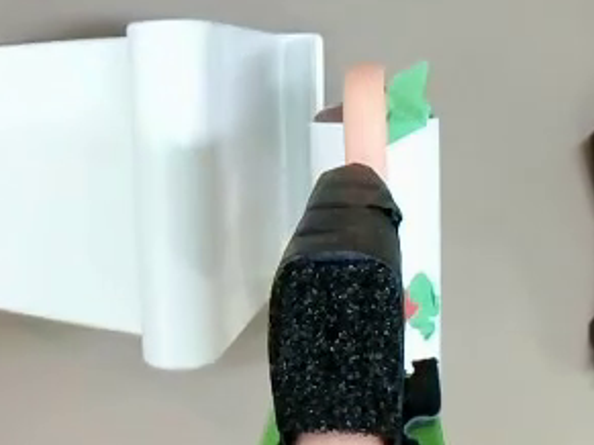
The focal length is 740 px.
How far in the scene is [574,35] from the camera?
38.5cm

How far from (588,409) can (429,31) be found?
0.265 meters

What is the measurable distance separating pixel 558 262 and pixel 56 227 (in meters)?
0.284

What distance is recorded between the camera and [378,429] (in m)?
0.107

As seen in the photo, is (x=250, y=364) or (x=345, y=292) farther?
(x=250, y=364)

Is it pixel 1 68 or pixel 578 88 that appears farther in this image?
pixel 578 88

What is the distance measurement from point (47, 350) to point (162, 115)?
147mm

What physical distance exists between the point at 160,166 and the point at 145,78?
0.086 ft

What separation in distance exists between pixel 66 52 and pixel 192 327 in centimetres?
10.0

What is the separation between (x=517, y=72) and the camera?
37.3 centimetres

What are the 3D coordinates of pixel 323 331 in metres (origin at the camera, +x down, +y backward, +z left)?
(0.016, -0.106, -0.004)

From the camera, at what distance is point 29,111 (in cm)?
24.6

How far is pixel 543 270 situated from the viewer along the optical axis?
0.405 metres

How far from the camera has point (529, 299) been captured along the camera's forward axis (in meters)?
0.404

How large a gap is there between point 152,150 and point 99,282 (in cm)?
5.6

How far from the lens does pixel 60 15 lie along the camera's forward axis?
0.285m

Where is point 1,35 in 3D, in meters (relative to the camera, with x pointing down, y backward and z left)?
(-0.074, -0.274, 0.119)

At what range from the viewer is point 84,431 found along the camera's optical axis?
32.1cm

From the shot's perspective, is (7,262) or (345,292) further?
(7,262)

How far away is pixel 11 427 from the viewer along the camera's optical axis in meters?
0.302

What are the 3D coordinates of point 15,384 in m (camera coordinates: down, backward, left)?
(0.071, -0.300, 0.121)

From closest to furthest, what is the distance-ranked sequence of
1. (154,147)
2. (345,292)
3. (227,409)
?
1. (345,292)
2. (154,147)
3. (227,409)

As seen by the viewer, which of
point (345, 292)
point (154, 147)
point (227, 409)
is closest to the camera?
point (345, 292)
